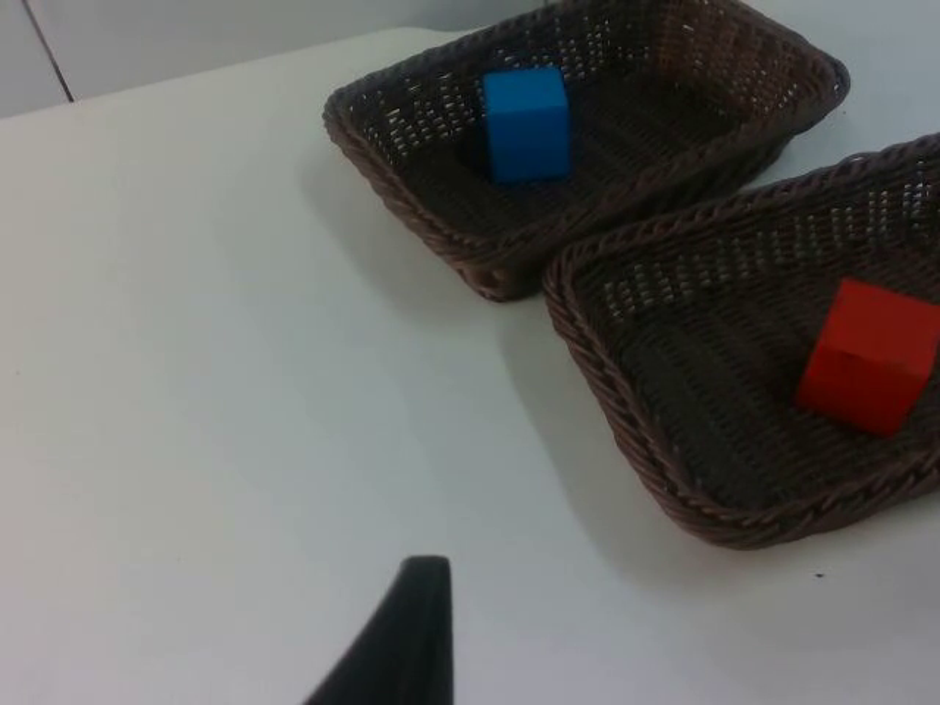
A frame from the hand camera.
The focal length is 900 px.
[request] Can you measure the blue cube @ [526, 102] to the red cube @ [870, 367]?
[reply] 10.1 inches
[request] To pick up the blue cube @ [526, 102], how wide is it across?
[reply] 2.0 inches
[request] depth check: the blue cube @ [526, 102] vs the red cube @ [870, 367], which is farther
[reply] the blue cube
